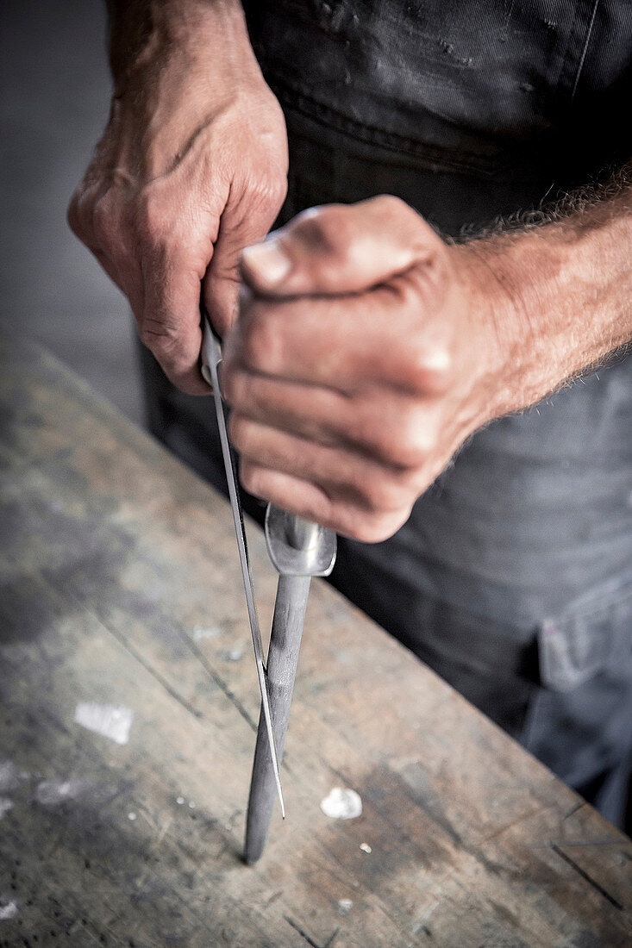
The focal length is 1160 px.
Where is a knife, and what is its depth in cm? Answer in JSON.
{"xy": [238, 520], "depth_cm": 35.4}
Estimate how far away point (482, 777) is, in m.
0.43
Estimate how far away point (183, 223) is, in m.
0.41
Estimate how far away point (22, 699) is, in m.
0.44
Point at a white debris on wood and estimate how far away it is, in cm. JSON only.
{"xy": [105, 720], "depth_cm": 43.7}
